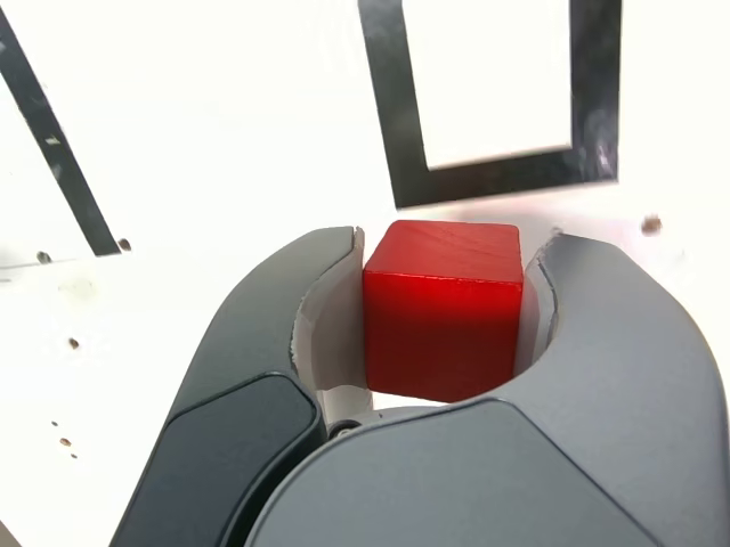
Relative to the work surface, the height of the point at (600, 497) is 6.6 in.
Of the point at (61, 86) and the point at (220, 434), the point at (61, 86) is lower.
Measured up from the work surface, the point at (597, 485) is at 6.5 in.
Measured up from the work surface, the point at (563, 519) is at 6.7 in.
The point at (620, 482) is 6.5 in above the work surface.
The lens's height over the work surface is 8.1 in.
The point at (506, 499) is 6.6 in above the work surface.
